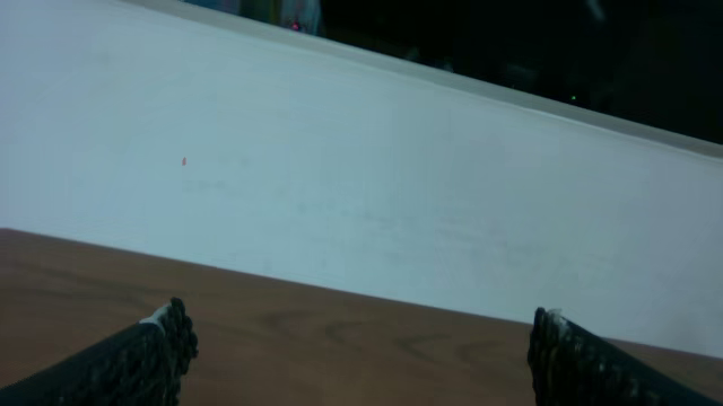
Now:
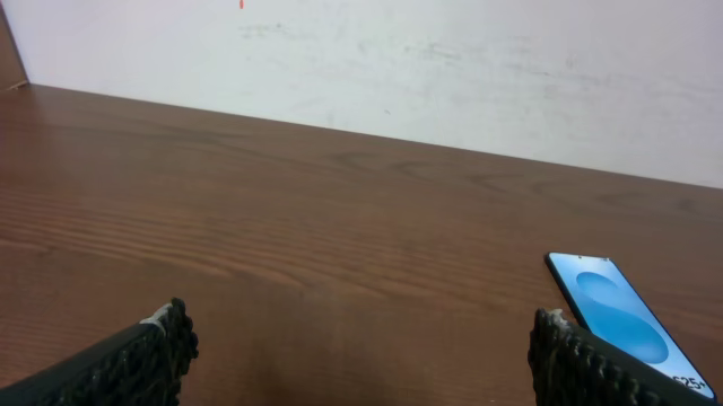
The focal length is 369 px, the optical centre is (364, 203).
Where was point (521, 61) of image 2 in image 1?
[450, 229]
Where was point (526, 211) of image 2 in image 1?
[453, 387]
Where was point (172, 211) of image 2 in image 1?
out of view
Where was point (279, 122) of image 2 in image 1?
[216, 268]
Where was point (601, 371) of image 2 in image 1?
on the gripper
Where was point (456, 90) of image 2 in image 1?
[392, 250]
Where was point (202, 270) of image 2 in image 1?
out of view
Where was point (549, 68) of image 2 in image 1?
[476, 236]
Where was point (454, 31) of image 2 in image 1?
[390, 200]
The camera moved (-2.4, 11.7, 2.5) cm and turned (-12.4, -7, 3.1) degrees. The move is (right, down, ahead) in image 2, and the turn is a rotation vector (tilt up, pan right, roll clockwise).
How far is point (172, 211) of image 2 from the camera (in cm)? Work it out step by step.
Match in image 1: out of view, so can't triangulate
Depth ≈ 37.4 cm
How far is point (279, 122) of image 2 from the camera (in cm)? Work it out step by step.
Match in image 1: (216, 268)
Lens distortion: small
Without the rotation = (216, 268) rotated by (12.4, 7, -3.1) degrees = (270, 193)
Parallax in y = 193 - 122 = 71 px
Pixels from centre = 193 - 203 = -10 px
Depth = (focal length · move down - pixels from centre · move ahead) / parallax = (369 · 11.7 - (-10) · 2.5) / 71 = (4317.3 - (-25)) / 71 = 4342.3 / 71 = 61.2 cm
